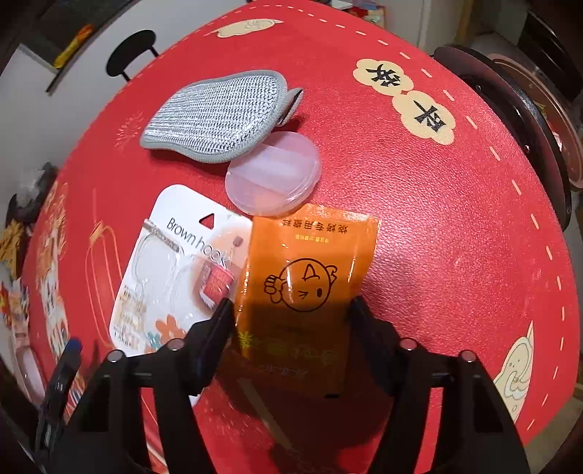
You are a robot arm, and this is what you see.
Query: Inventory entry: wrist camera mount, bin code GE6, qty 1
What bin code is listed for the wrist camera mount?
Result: Bin code GE6
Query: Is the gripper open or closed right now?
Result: The gripper is open, with its two jaws apart.
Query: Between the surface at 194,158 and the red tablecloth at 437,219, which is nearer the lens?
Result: The red tablecloth at 437,219
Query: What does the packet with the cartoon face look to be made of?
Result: It looks like thin, shiny plastic film.
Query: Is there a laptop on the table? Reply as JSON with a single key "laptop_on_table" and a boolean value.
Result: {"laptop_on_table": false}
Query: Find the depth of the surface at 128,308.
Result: Approximately 0.149 metres
